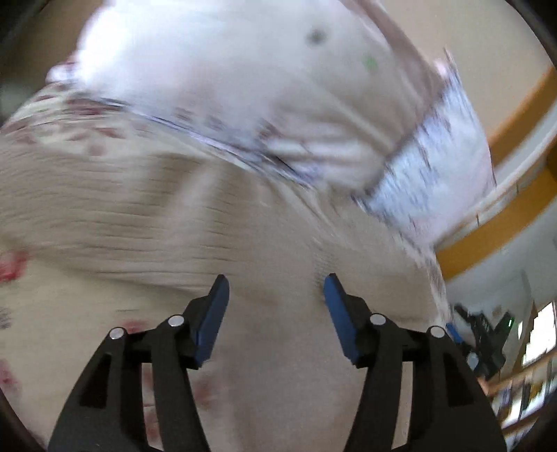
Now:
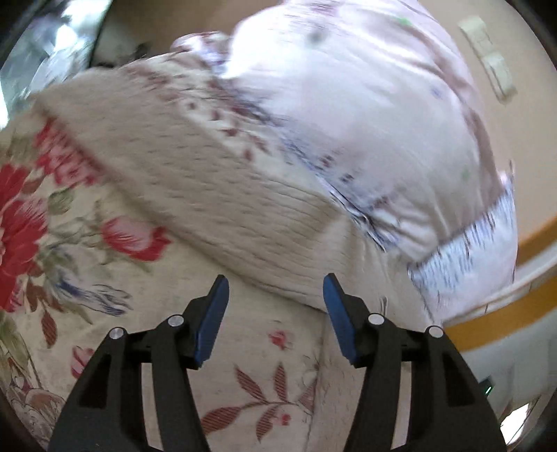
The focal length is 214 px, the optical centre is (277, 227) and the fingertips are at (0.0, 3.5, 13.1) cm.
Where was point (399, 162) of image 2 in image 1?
[262, 77]
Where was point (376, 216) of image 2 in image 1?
[275, 150]
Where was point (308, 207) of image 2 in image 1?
[156, 172]
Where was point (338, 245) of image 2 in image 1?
[205, 200]
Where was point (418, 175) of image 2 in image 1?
[296, 81]
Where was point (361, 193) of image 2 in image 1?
[238, 132]
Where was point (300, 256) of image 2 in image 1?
[148, 229]
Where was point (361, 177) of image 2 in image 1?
[226, 114]
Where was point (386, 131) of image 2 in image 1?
[231, 52]
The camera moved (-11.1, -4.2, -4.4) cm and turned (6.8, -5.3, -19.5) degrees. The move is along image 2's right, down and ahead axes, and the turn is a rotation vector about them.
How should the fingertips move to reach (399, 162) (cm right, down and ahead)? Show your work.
Same point in image 1: (262, 77)
Lens distortion: too large to triangulate
Depth: about 24.2 cm
Right of the camera: about 16.2 cm
Down from the camera: about -8.7 cm
Offset = (right, down, depth) - fingertips = (16.2, -8.7, 24.2) - (0.0, 3.5, 13.1) = (16.2, -12.2, 11.1) cm
Is that point where the fingertips would close? no
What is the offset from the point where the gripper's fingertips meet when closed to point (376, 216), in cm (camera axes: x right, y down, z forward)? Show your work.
Same point in image 1: (275, 150)
Lens distortion: too large to triangulate
Depth: about 31.4 cm
Right of the camera: about 15.8 cm
Down from the camera: about -1.8 cm
Offset = (right, down, depth) - fingertips = (15.8, -1.8, 31.4) - (0.0, 3.5, 13.1) = (15.8, -5.3, 18.3) cm
Is that point where the fingertips would close? no
